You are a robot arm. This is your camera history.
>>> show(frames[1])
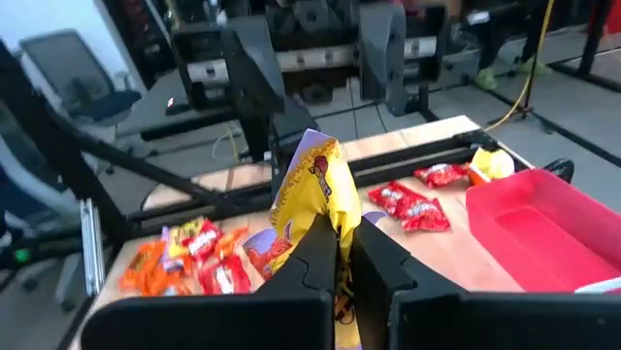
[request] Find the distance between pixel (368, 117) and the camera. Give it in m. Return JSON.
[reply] {"result_m": 2.74}
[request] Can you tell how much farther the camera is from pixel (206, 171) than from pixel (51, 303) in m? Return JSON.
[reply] {"result_m": 0.86}
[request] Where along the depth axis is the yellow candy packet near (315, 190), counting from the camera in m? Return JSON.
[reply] {"result_m": 0.11}
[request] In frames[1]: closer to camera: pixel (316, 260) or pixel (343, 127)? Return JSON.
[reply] {"result": "pixel (316, 260)"}
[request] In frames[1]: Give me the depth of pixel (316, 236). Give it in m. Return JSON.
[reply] {"result_m": 0.09}
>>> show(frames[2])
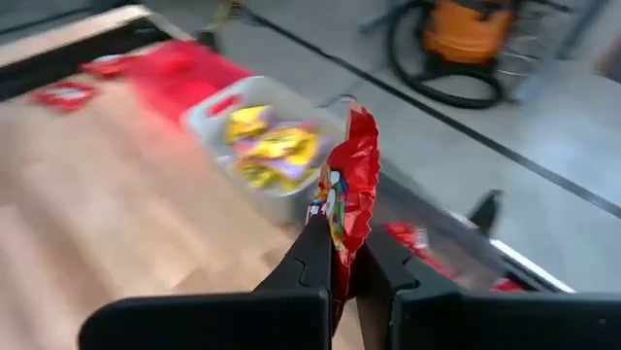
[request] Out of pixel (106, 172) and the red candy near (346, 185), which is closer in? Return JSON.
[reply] {"result": "red candy near (346, 185)"}
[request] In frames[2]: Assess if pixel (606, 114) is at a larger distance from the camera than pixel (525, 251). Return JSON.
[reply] {"result": true}
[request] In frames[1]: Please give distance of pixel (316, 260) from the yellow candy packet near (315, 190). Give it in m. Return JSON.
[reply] {"result_m": 0.04}
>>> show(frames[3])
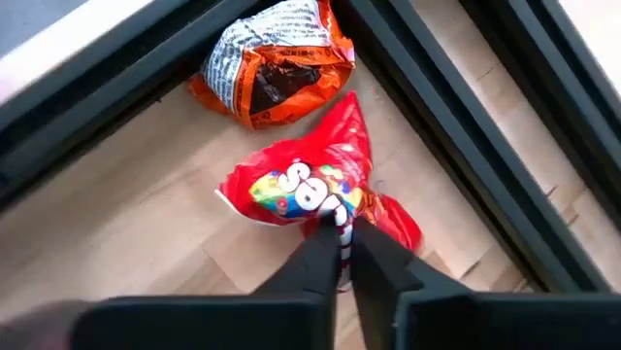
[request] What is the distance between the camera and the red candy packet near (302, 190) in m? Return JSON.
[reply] {"result_m": 0.10}
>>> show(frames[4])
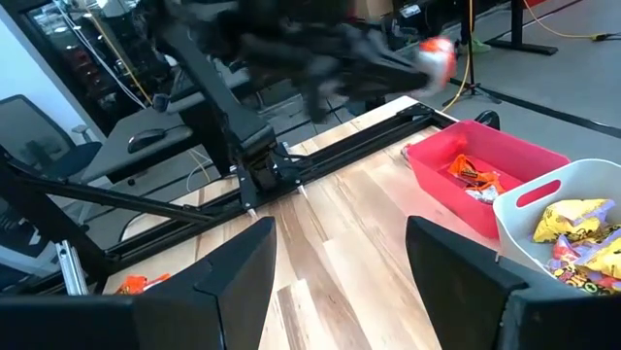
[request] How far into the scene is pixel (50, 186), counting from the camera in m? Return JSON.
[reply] {"result_m": 0.50}
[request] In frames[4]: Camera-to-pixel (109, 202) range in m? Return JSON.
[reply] {"result_m": 0.55}
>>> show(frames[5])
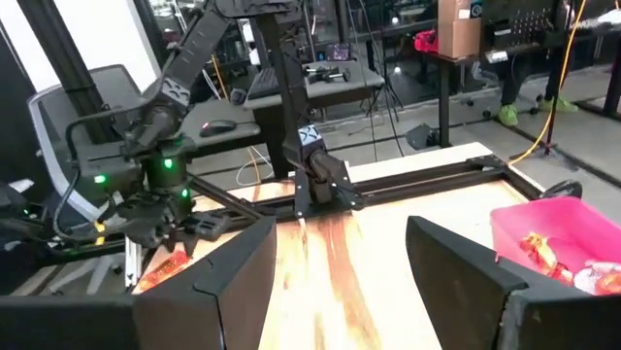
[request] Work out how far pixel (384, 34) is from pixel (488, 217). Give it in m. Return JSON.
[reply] {"result_m": 3.18}
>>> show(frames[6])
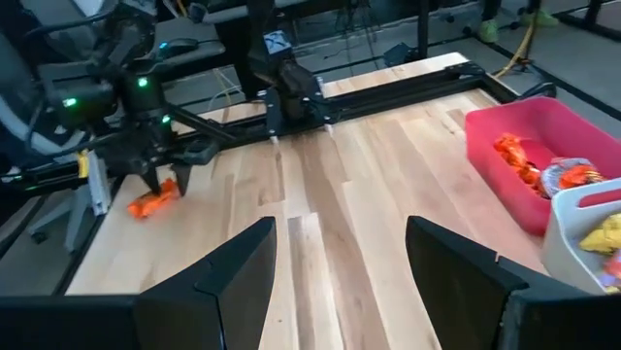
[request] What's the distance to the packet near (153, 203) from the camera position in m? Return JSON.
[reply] {"result_m": 0.52}
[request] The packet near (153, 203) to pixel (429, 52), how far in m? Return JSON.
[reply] {"result_m": 2.78}
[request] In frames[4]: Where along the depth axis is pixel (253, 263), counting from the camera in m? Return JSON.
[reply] {"result_m": 0.08}
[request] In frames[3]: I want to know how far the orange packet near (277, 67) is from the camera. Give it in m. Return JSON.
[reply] {"result_m": 0.10}
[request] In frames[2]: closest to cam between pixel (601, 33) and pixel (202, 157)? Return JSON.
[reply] {"result": "pixel (202, 157)"}
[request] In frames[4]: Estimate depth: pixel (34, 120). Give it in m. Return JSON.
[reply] {"result_m": 2.57}
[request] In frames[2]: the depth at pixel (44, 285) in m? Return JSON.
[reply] {"result_m": 0.34}
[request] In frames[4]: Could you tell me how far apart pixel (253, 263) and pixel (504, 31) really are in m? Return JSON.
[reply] {"result_m": 3.90}
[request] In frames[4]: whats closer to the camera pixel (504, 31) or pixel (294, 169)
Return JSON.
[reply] {"result": "pixel (294, 169)"}
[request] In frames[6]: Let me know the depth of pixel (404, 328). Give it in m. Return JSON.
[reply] {"result_m": 0.31}
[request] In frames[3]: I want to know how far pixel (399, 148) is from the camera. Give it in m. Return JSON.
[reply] {"result_m": 0.14}
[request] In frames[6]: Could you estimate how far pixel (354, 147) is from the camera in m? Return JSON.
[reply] {"result_m": 0.55}
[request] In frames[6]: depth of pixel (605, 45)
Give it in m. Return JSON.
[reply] {"result_m": 2.27}
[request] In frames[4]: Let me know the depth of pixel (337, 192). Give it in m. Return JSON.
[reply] {"result_m": 0.58}
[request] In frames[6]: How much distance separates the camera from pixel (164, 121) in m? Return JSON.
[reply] {"result_m": 0.47}
